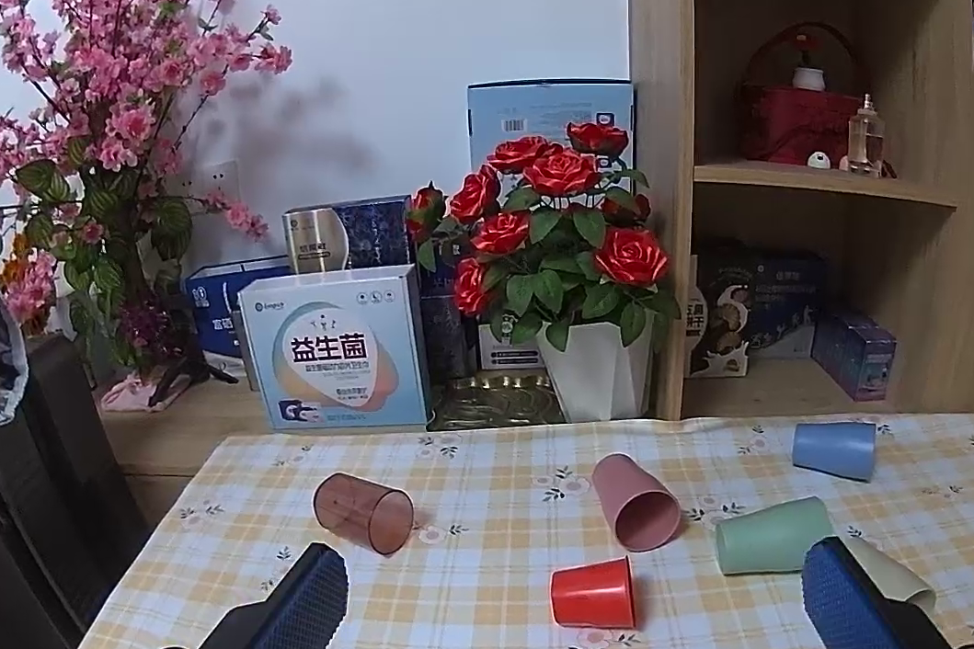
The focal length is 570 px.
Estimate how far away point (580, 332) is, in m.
0.70
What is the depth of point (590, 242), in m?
0.58
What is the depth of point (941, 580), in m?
0.48
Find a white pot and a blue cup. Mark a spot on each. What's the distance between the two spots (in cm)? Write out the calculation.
White pot: at (598, 379), depth ≈ 74.5 cm
Blue cup: at (842, 449), depth ≈ 63.1 cm
Gap across the image ≈ 30.7 cm
Depth gap = 74.5 - 63.1 = 11.4 cm
Straight-line distance = √(gap across the image² + depth gap²) = √(30.7² + 11.4²) = 32.7 cm
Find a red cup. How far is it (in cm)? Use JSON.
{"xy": [592, 595], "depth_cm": 44.2}
